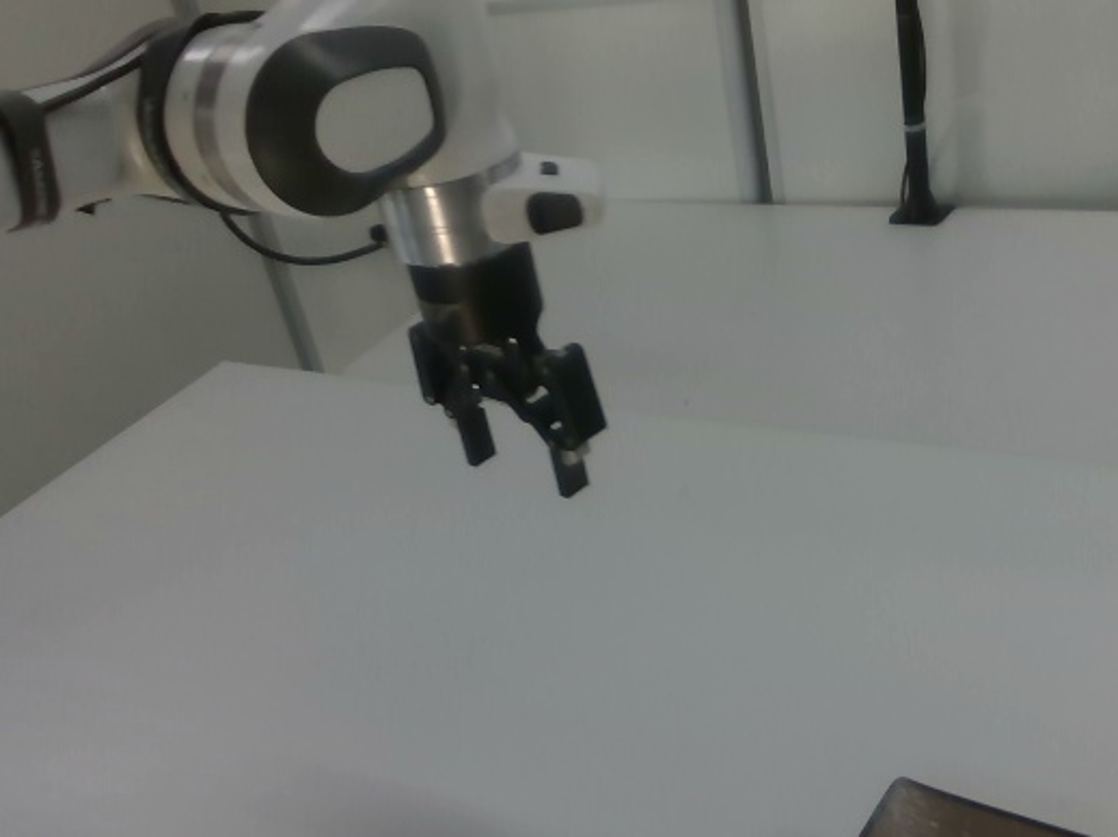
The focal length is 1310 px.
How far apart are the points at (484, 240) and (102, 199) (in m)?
0.20
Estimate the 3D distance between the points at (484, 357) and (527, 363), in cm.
3.7
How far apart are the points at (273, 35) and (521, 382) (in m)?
0.25
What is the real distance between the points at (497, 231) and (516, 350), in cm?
7.9
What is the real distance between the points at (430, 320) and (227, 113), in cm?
18.6
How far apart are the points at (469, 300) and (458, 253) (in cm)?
3.3
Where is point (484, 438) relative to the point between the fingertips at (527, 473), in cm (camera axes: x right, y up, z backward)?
-3.2, 2.4, -2.2
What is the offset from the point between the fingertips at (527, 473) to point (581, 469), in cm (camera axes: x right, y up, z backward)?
3.8, 0.2, 4.4
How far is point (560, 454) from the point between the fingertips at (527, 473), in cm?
5.9
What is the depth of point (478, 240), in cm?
74.9
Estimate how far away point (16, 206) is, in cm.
64.7
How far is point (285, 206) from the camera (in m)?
0.66
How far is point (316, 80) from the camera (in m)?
0.64
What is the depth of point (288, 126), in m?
0.64
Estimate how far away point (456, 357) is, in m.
0.84
